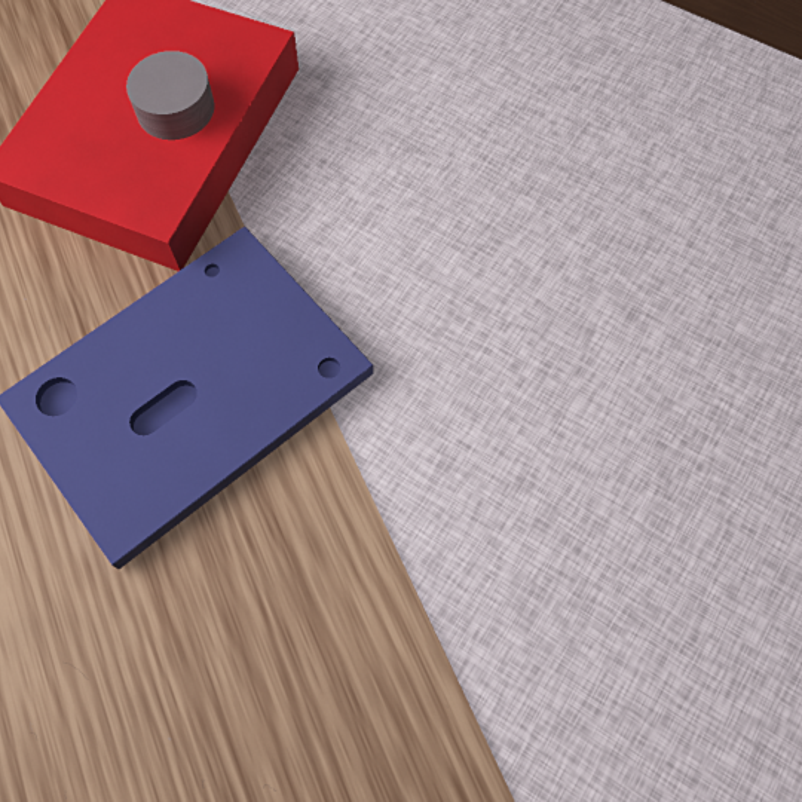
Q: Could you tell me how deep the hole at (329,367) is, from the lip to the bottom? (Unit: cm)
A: ~0.5 centimetres.
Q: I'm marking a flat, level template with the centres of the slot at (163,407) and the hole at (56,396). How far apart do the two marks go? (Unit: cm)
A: ~6.0 centimetres.
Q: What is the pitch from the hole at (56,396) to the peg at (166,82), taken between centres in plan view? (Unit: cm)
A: ~18.9 centimetres.
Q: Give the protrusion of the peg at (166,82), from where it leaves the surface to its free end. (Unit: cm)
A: ~2.2 centimetres.
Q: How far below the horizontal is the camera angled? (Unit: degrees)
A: ~68 degrees.
